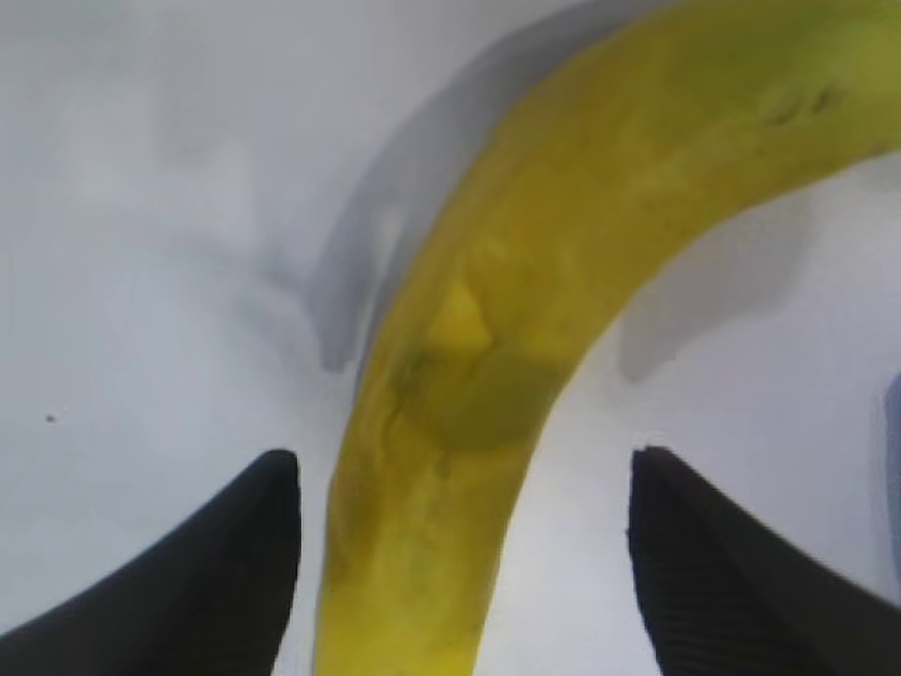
Is moving up or moving down in the wrist cam view what aims the gripper at the banana @ (479, 366)? Reply in plain English. For the jaws to point directly at the banana @ (479, 366), the camera frame direction is up.
